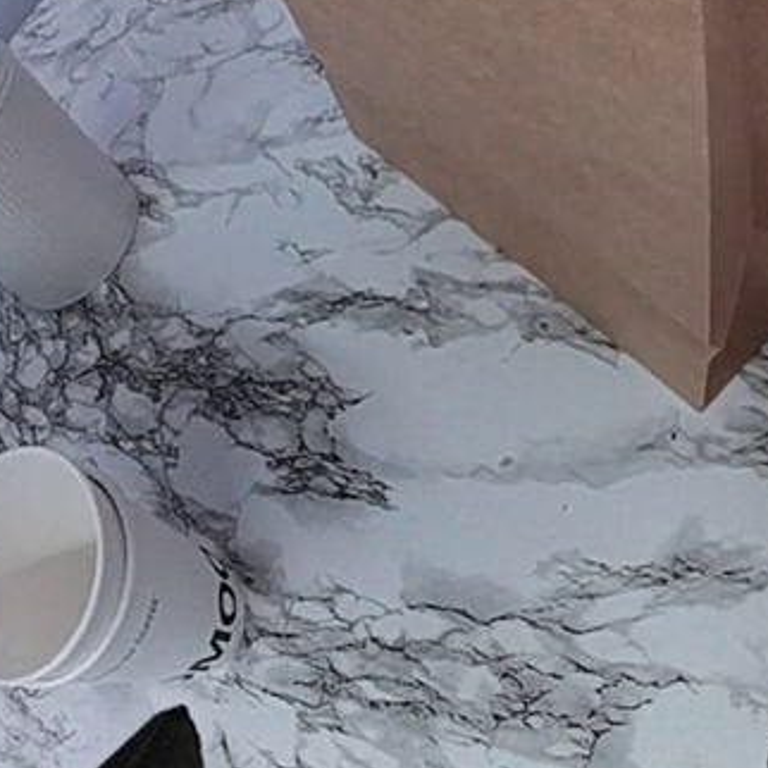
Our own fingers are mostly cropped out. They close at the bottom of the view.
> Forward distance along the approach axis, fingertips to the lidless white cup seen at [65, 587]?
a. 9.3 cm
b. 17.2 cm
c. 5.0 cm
b.
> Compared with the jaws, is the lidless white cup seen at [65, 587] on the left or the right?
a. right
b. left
b.
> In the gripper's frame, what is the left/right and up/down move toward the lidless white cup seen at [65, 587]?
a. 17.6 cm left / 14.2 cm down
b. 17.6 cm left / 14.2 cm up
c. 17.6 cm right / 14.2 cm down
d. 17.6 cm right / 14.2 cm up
a.
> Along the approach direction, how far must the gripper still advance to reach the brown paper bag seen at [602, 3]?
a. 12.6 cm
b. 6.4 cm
a.
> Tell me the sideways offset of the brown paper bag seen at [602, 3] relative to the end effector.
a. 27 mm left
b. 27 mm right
b.
